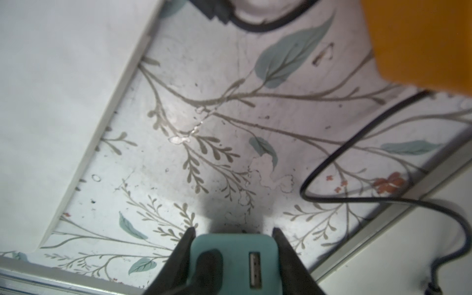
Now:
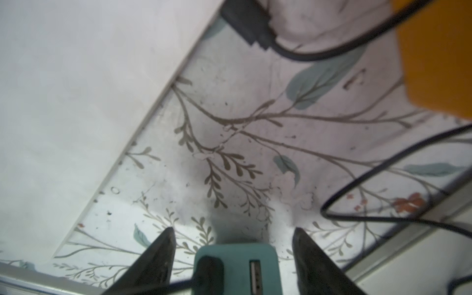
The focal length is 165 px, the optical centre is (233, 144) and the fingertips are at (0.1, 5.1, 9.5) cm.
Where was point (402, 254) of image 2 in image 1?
[383, 234]
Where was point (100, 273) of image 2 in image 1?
[91, 263]
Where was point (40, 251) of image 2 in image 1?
[26, 241]
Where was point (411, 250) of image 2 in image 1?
[391, 230]
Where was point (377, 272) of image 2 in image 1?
[360, 253]
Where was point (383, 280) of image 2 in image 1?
[366, 262]
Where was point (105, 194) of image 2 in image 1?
[87, 182]
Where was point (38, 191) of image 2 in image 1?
[17, 179]
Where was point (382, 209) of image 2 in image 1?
[363, 190]
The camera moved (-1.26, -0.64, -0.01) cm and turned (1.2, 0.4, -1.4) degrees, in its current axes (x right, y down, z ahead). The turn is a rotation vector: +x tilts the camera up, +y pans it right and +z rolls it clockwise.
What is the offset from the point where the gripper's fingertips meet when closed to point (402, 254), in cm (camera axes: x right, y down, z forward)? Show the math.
Same point in image 1: (383, 234)
Lens distortion: small
Without the rotation = (383, 234) rotated by (-1.2, -0.4, 1.4) degrees = (380, 242)
Disparity in x = 380 - 402 = -22 px
Pixels from centre = 380 - 233 = 147 px
Depth = (focal length * move right - pixels from centre * move ahead) / disparity = (165 * (-1.26) - 147 * (-0.01)) / (-22) = (-207.9 - (-1.47)) / (-22) = -206.43 / (-22) = 9.4 cm
Right of the camera: about 9.6 cm
Down from the camera: about 5.9 cm
From the fingertips = (right, down, depth) - fingertips = (9.6, 5.9, 9.4) - (0.1, 5.1, 9.5) = (9.5, 0.8, -0.1) cm
Between the fingers? no
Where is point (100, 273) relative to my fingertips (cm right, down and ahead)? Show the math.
Same point in image 1: (91, 263)
Lens distortion: small
Without the rotation = (91, 263) rotated by (-1.2, -0.4, 1.4) degrees = (84, 265)
Disparity in x = 84 - 100 = -16 px
Pixels from centre = 84 - 233 = -149 px
Depth = (focal length * move right - pixels from centre * move ahead) / disparity = (165 * (-1.26) - (-149) * (-0.01)) / (-16) = (-207.9 - 1.49) / (-16) = -209.39 / (-16) = 13.1 cm
Right of the camera: about -10.6 cm
Down from the camera: about 9.6 cm
From the fingertips = (right, down, depth) - fingertips = (-10.6, 9.6, 13.1) - (0.1, 5.1, 9.5) = (-10.7, 4.5, 3.6) cm
Between the fingers? no
